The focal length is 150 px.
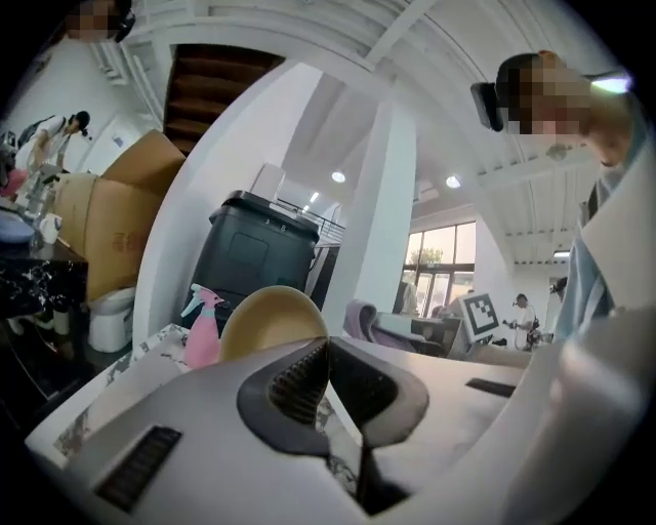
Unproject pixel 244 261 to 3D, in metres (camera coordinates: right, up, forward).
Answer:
(-0.348, 0.007, 0.618)

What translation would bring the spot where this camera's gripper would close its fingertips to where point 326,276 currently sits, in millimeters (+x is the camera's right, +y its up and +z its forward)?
(-6, -29, 881)

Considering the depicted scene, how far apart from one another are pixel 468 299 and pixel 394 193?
1.958 feet

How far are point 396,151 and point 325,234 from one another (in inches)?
222.11

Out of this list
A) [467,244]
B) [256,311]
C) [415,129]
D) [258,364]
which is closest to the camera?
[258,364]

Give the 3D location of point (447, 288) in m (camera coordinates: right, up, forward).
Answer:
(3.835, -0.796, 4.155)

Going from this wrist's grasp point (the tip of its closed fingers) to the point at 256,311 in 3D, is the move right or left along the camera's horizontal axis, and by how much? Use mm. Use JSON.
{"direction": "left", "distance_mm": 68}

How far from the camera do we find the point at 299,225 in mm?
716

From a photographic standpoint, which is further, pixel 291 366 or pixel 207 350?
pixel 207 350

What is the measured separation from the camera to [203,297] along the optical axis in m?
0.281

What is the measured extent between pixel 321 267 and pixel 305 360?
100.7 centimetres

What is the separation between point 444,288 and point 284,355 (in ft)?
18.725

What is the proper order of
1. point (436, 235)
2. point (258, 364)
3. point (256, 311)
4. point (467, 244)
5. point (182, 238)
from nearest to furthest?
point (258, 364) < point (256, 311) < point (182, 238) < point (467, 244) < point (436, 235)

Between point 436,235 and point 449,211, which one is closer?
point 449,211

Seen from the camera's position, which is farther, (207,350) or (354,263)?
(354,263)

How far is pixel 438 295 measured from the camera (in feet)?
14.405

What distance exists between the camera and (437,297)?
14.435 ft

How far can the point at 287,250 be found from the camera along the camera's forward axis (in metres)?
0.718

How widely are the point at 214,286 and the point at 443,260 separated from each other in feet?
17.957

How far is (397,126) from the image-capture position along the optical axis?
691 mm

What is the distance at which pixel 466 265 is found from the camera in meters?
3.500

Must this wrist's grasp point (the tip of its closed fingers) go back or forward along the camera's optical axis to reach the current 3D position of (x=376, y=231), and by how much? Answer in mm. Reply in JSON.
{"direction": "forward", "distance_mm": 465}

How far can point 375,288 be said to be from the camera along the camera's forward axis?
1.852 ft

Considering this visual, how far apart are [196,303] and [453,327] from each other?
0.453 meters

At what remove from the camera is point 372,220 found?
1.882 ft

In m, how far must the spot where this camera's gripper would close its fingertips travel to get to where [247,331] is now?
0.079

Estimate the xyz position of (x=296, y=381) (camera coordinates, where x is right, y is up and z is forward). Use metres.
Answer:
(-0.016, -0.064, 0.071)
